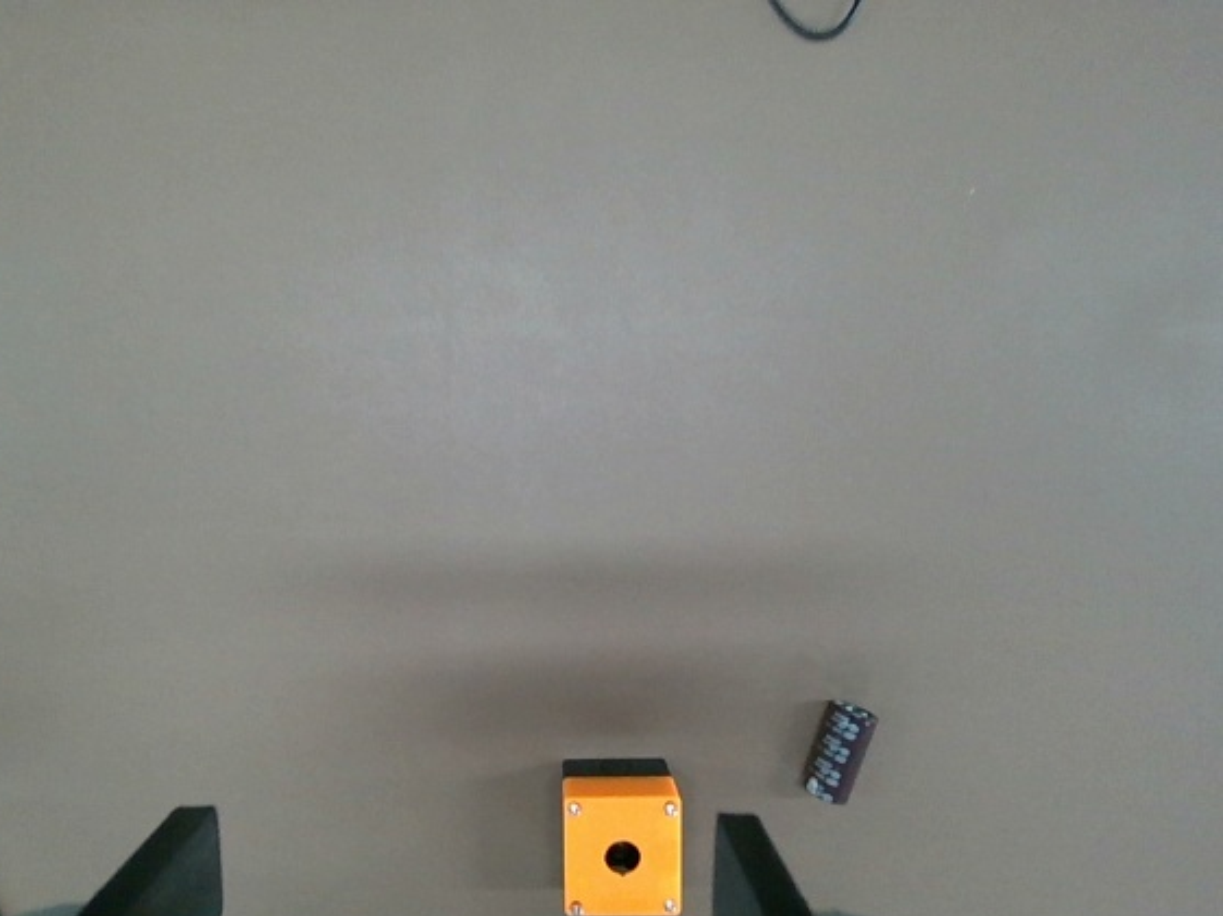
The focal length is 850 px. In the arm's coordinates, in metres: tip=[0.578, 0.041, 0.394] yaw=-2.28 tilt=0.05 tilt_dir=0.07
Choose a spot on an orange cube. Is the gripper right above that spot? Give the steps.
Orange cube: pixel (622, 842)
Spot straight below the gripper: (528, 567)
Error right in the picture ~ 0.058 m
Error up in the picture ~ -0.170 m
Picture right, in the arm's axes = (cos(yaw), sin(yaw)) = (cos(-2.28), sin(-2.28)) = (-0.651, -0.759)
Picture up, in the arm's axes = (-sin(yaw), cos(yaw)) = (0.759, -0.651)
Move = error right * picture right + error up * picture up = 0.058 * (-0.651, -0.759) + (-0.170) * (0.759, -0.651) = (-0.167, 0.067) m
Target = tip + move = (0.578, 0.041) + (-0.167, 0.067) = (0.411, 0.108) m
Length of the move = sqrt((-0.167)**2 + 0.067**2) = 0.180 m
Lined up (within 0.02 m)? 0.180 >= 0.02, so no
